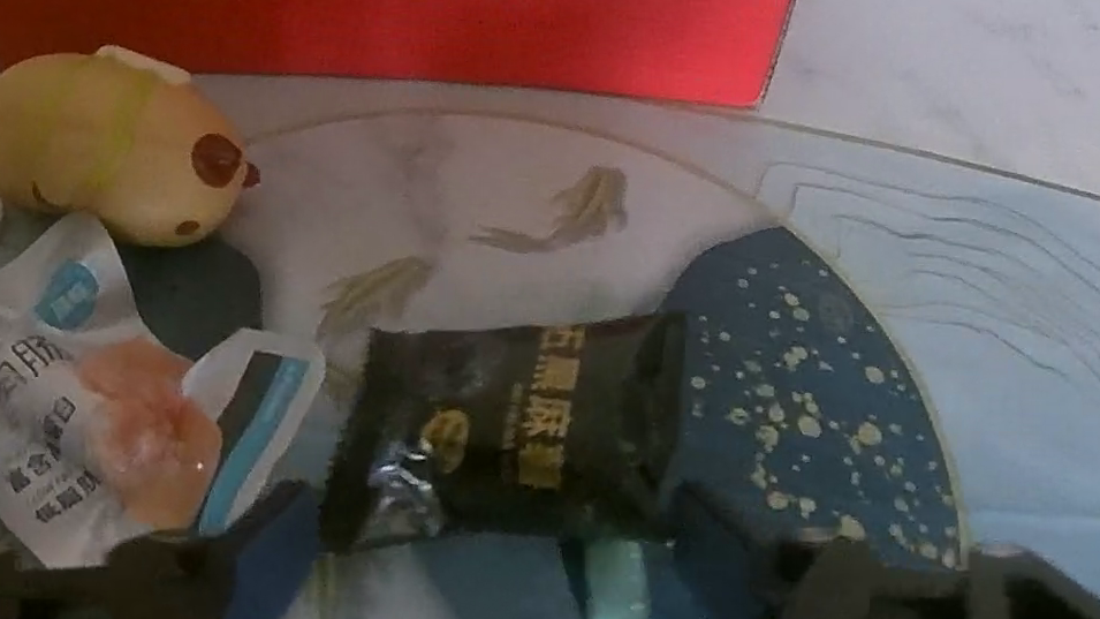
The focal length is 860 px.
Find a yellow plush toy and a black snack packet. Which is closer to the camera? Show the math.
Yellow plush toy: at (113, 135), depth: about 19.1 cm
Black snack packet: at (522, 427), depth: about 14.1 cm
Comparison: 14.1 < 19.1
Closer to the camera: black snack packet
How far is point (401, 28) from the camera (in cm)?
26.5
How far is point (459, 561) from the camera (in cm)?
17.2
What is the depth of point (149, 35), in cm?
26.5
